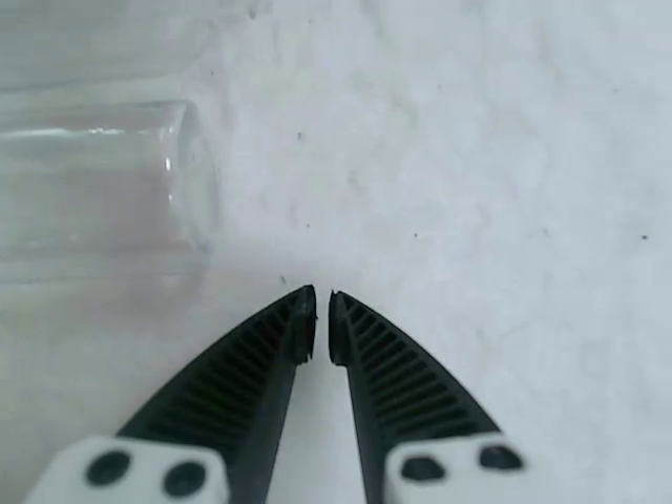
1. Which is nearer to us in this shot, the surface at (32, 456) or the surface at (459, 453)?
The surface at (459, 453)
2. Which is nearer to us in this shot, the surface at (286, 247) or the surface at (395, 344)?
The surface at (395, 344)
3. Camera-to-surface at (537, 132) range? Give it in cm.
About 15.5 centimetres
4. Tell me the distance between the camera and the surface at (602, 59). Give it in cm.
About 15.7 centimetres
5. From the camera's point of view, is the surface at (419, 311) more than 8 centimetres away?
Yes
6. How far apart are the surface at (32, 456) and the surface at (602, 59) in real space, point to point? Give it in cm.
About 22.0 centimetres
